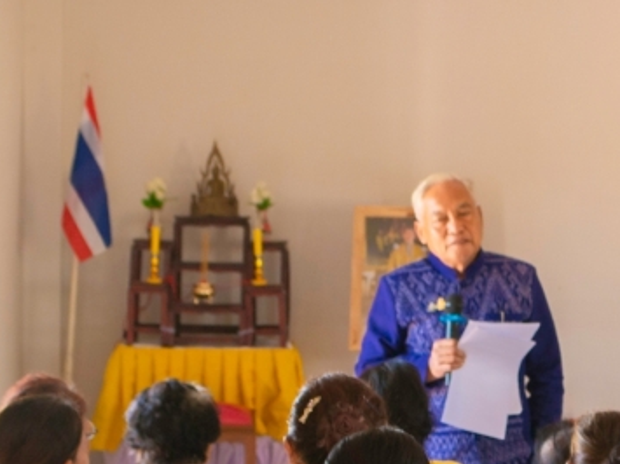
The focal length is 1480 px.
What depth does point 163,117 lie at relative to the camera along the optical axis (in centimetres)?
671

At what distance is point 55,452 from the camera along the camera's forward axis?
3.19m

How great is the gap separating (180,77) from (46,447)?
370 cm

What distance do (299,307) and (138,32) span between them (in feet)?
4.62

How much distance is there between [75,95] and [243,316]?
50.6 inches

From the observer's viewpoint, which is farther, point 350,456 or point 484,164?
point 484,164

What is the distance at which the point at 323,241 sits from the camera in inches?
264

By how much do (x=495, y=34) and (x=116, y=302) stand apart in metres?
2.08

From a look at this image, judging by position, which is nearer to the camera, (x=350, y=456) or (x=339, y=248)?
(x=350, y=456)

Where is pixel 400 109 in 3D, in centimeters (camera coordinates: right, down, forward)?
(41, -55, 667)

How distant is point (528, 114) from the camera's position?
21.8 feet

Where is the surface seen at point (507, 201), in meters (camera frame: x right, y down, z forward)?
(0.89, -0.14, 6.64)

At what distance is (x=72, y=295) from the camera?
624cm

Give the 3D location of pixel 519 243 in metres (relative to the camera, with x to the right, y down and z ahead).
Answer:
(0.95, 0.05, 6.65)

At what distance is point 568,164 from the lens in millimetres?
6626

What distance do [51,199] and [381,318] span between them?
8.31 ft

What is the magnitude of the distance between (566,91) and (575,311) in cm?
99

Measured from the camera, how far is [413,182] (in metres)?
6.68

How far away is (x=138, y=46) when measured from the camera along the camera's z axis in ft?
22.0

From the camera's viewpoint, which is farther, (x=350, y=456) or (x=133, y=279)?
(x=133, y=279)

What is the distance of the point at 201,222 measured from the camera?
639 centimetres
